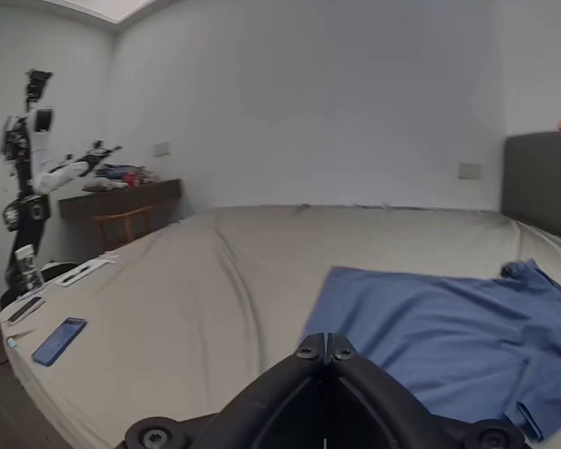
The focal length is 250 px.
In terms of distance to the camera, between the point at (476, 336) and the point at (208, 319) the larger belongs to the point at (208, 319).
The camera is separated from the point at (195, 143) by 167.4 centimeters.
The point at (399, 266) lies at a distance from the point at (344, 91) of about 116.4 centimeters.
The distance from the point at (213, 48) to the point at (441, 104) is 159.2 centimeters.
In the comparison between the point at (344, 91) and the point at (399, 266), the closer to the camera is the point at (399, 266).
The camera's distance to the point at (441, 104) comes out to 116.1 centimeters.
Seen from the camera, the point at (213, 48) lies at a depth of 147.2 centimeters.
